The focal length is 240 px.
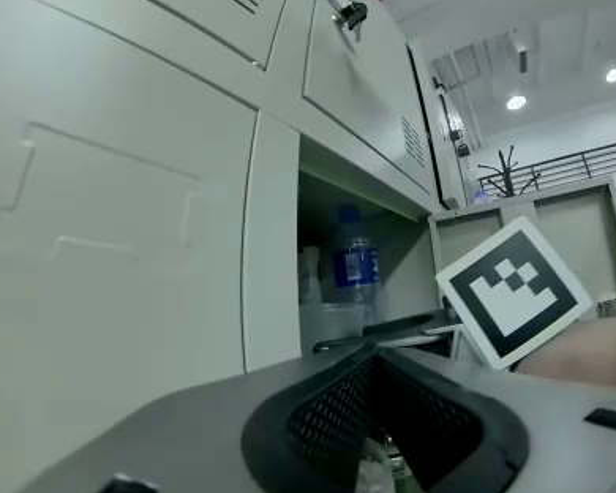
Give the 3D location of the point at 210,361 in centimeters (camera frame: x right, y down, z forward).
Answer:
(-3.8, 4.3, 8.8)

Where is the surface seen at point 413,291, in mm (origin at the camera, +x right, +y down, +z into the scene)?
(154, 71, 332)

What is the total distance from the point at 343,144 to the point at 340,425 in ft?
0.561

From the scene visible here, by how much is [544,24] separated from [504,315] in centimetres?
485.6

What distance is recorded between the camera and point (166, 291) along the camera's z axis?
0.083m

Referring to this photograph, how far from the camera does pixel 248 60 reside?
0.117 meters

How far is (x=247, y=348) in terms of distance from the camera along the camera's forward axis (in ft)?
0.325

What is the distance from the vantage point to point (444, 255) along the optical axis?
29.2 cm

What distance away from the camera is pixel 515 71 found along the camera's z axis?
2457mm

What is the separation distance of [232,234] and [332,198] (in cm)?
22.5

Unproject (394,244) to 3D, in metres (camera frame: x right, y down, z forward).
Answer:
(0.136, -0.002, 0.363)

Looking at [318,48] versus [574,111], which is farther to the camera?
[574,111]

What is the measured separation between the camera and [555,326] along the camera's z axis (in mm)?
76

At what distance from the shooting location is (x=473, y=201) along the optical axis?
556 mm

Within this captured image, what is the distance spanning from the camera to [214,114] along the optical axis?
102 millimetres

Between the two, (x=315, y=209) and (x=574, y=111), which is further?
(x=574, y=111)

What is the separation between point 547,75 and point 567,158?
1.979m

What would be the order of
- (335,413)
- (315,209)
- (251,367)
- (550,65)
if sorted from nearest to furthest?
(335,413), (251,367), (315,209), (550,65)

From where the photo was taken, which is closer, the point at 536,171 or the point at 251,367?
the point at 251,367

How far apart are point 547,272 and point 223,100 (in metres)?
0.186

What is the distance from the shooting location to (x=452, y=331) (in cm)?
11.6

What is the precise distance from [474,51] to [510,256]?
4.588m

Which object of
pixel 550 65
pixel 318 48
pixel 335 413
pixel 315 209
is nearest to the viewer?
pixel 335 413
